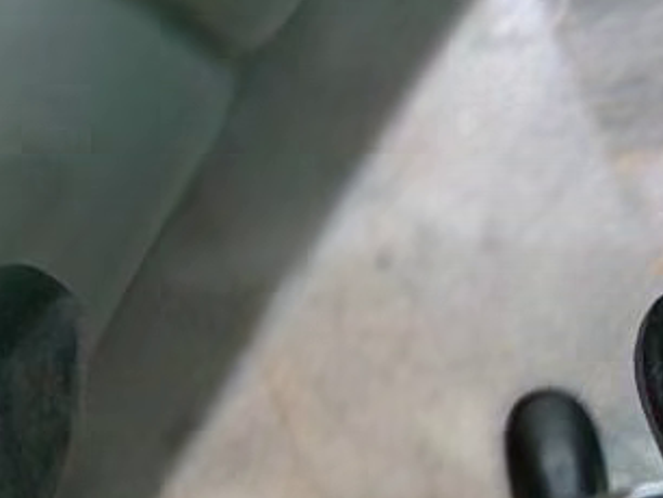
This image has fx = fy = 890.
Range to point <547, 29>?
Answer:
about 64.0cm
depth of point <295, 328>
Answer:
about 67.1cm
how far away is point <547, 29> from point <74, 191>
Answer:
about 43.2cm
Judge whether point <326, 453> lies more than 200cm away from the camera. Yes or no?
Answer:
no
